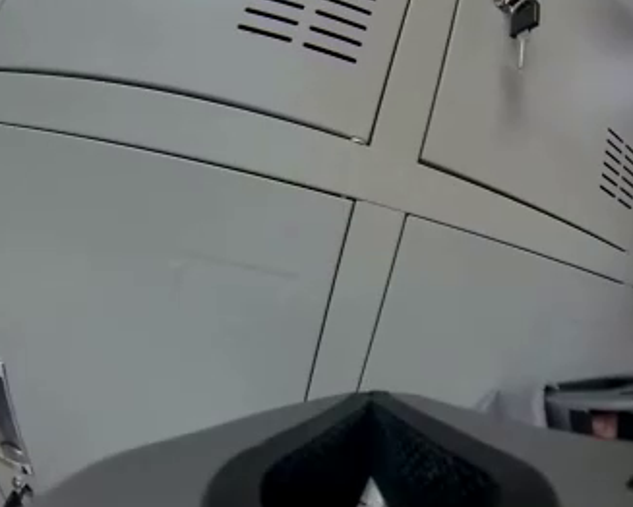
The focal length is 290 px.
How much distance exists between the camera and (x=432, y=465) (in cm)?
6.6

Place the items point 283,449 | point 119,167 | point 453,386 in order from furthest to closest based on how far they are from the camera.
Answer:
point 453,386
point 119,167
point 283,449

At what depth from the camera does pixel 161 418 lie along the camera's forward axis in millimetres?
158

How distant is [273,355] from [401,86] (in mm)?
168

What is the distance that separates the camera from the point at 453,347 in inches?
6.94

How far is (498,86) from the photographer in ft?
0.496

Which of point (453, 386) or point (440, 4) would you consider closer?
point (440, 4)

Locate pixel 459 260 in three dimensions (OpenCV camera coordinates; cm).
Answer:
(8.9, 0.4, 16.7)

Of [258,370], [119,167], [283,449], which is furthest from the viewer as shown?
[258,370]

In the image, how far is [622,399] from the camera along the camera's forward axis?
9.3cm

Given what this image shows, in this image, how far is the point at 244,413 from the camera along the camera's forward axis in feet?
0.538

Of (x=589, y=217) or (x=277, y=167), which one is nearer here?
(x=277, y=167)

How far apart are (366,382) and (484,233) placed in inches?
4.81

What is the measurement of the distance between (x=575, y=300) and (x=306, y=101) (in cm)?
26.0

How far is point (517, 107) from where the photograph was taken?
155mm

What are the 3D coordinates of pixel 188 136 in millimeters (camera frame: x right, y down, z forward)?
(-65, -57, 138)

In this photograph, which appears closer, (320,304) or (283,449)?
(283,449)

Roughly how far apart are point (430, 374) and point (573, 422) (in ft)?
0.315

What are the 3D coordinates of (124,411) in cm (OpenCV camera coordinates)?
(-12.0, 9.4, 15.4)

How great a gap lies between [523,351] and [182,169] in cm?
26.2

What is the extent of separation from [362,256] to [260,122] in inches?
3.48

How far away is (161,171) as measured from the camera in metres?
0.139

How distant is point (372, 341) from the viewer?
0.167m
